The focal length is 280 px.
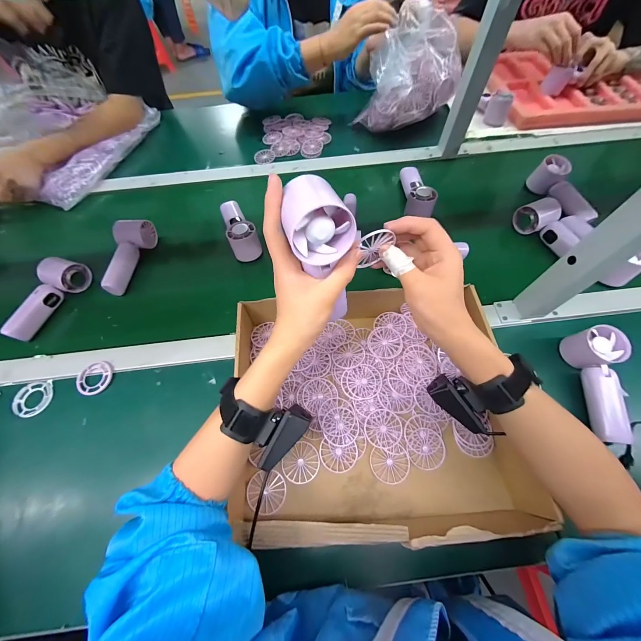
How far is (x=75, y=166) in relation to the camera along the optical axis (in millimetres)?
638

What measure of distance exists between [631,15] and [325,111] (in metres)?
0.840

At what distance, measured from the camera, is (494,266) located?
63.4 centimetres

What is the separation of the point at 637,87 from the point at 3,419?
4.992 ft

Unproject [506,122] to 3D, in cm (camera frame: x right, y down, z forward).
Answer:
(48.3, -51.2, 71.8)

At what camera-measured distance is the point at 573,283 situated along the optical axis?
0.371m

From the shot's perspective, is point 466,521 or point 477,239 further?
point 477,239

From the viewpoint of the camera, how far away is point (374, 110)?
0.664 metres

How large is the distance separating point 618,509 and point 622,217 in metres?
0.285

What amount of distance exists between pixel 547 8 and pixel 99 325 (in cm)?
137.8

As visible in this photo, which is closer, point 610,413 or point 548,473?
point 548,473

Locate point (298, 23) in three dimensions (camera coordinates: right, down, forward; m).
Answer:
(-0.054, -0.744, 0.695)

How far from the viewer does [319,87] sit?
0.829m

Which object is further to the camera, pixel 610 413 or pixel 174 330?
pixel 174 330

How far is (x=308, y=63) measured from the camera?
62.5 centimetres

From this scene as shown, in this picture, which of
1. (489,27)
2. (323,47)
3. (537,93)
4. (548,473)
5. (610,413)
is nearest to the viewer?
(548,473)

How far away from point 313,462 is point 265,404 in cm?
14.9

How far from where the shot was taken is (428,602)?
0.761ft

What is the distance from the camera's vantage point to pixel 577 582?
0.212 m

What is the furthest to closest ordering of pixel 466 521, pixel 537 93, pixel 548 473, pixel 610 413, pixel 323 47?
pixel 537 93
pixel 323 47
pixel 610 413
pixel 466 521
pixel 548 473

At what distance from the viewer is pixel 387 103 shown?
627 millimetres

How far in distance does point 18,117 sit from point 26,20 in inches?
11.16

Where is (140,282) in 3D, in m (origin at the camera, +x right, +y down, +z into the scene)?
(-0.380, -0.080, 0.584)
